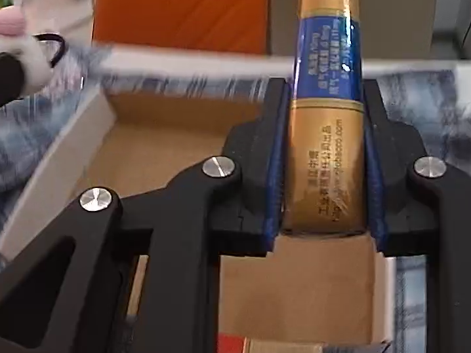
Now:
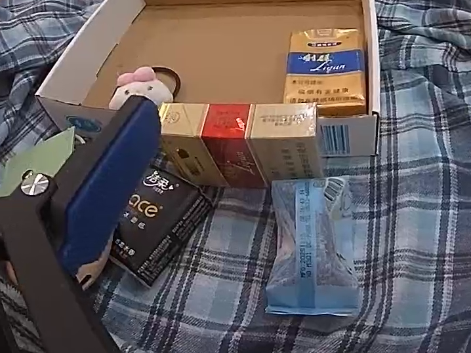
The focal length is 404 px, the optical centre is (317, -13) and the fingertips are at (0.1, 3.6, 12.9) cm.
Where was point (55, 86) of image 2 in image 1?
[17, 235]
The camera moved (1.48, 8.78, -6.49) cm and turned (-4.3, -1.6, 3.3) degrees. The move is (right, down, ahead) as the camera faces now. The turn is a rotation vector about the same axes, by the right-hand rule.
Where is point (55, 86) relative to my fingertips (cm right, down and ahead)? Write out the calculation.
Match in image 1: (17, 235)
Lens distortion: too large to triangulate
Depth ~ 25.4 cm
Right of the camera ~ -19.9 cm
Down from the camera ~ 7.5 cm
From the fingertips = (right, down, depth) - fingertips = (-19.9, 7.5, 25.4) - (0.1, 3.6, 12.9) = (-20.0, 3.9, 12.5) cm
Between the fingers? no
